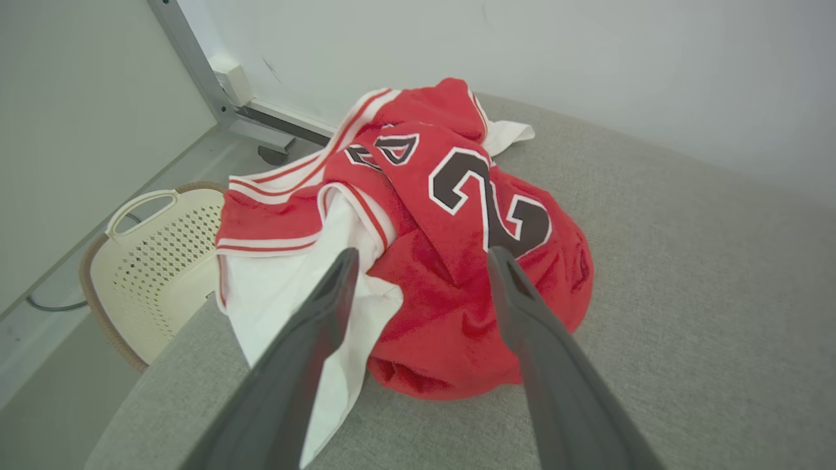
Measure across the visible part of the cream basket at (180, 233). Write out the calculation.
True size ≈ 27.6 cm
Edge pixels: (101, 324), (223, 185)
Size in pixels = √((223 − 101)² + (324 − 185)²) = 185 px
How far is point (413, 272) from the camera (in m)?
0.179
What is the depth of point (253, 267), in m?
0.188
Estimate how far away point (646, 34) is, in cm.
34.3
